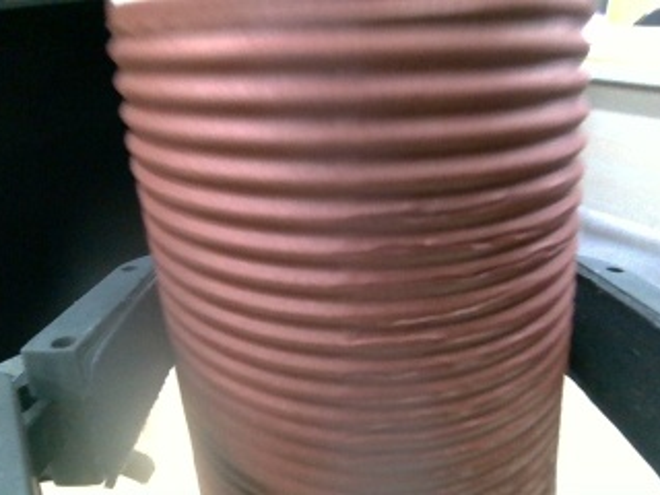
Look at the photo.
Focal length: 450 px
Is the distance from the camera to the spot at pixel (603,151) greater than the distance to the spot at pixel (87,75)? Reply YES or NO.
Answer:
YES
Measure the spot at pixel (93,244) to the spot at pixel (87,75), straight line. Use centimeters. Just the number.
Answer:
42.2
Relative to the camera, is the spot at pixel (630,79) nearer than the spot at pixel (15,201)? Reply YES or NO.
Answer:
NO
